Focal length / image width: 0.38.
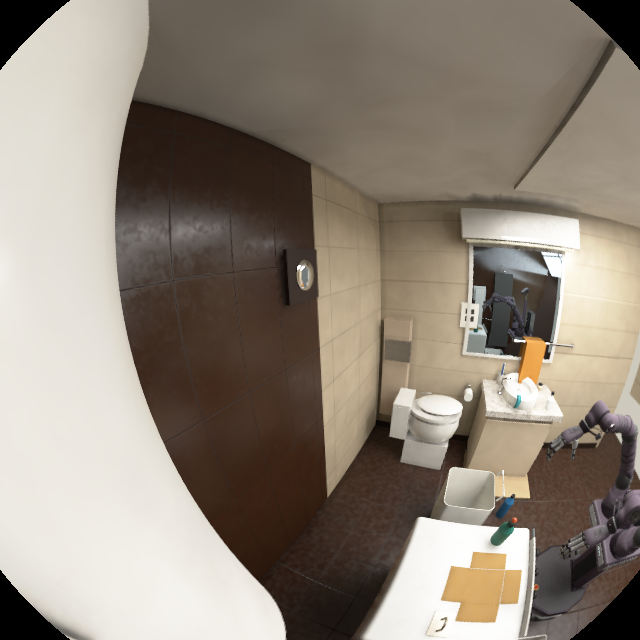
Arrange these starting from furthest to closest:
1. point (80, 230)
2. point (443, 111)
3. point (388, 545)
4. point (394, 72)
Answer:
point (388, 545) > point (443, 111) > point (394, 72) > point (80, 230)

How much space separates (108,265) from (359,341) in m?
1.98

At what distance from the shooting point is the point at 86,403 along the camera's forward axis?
0.09 meters

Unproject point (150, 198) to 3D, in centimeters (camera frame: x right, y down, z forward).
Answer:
(-49.3, -35.3, 53.0)

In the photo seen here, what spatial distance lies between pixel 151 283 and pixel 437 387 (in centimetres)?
264.8

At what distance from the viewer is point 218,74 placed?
1.279 ft

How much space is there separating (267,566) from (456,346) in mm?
2552

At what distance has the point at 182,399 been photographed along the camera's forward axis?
695mm

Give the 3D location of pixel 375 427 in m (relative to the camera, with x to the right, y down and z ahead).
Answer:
(0.697, 1.350, 2.818)

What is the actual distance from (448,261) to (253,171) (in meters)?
1.91

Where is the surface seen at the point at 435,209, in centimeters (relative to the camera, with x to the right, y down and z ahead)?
(110.0, -105.2, 198.9)

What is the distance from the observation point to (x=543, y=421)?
4.552 ft

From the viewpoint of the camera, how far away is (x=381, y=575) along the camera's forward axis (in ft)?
3.31

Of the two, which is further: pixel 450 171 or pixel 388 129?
pixel 450 171

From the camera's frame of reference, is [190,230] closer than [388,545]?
Yes

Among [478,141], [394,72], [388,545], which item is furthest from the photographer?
[388,545]

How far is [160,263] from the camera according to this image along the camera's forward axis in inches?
23.68

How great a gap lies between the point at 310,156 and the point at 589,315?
9.255 feet

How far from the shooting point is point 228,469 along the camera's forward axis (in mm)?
866

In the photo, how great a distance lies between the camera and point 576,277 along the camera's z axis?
1.37 m

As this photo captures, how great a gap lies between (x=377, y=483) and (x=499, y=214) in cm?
266.5

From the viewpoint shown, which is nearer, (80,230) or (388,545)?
(80,230)

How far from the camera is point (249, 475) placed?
3.208ft
